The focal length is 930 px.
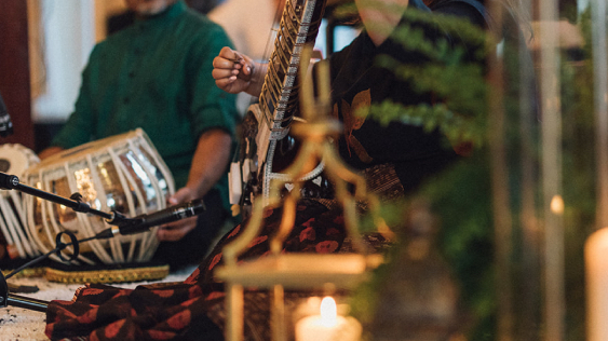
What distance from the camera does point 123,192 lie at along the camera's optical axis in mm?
2123

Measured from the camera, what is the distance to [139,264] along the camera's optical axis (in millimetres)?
2252

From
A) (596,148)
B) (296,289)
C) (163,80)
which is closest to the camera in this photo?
(596,148)

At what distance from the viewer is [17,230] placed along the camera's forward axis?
2.28 metres

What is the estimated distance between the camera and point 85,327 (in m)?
1.36

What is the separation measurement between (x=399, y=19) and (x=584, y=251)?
443mm

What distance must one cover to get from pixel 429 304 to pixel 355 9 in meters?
0.48

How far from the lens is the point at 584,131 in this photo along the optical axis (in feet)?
2.38

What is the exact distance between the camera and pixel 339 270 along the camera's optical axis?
2.50ft

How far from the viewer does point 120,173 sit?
6.98 ft

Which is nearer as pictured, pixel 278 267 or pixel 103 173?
pixel 278 267

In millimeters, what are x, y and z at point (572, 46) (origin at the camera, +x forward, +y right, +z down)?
(810, 239, -110)

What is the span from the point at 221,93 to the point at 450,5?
1220mm

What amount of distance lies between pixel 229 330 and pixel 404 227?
19 centimetres

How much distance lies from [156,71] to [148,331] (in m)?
1.40

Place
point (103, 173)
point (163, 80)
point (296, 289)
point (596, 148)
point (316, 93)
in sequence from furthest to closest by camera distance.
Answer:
1. point (163, 80)
2. point (103, 173)
3. point (316, 93)
4. point (296, 289)
5. point (596, 148)

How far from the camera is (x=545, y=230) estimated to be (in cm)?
70

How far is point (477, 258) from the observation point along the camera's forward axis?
764 millimetres

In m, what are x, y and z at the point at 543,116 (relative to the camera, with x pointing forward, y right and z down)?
(0.70, 0.18, -0.04)

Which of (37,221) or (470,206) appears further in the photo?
(37,221)

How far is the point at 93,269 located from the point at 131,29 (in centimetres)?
88

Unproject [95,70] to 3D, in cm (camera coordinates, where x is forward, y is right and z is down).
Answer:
(280, -62, -30)
